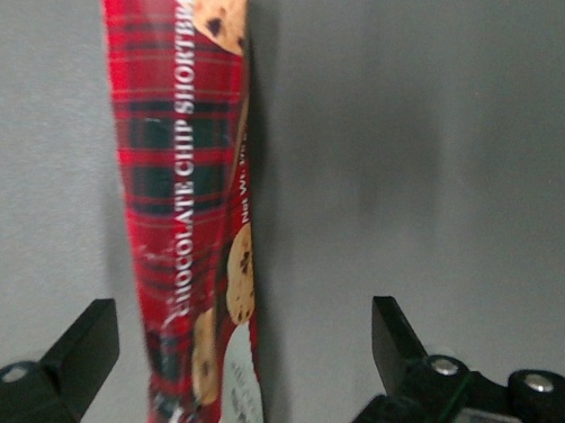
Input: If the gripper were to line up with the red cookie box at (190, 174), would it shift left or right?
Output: It's left for the red cookie box at (190, 174).
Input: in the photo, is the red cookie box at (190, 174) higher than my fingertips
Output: Yes.
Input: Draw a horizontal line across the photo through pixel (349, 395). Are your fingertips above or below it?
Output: In the photo, the fingertips are above pixel (349, 395).
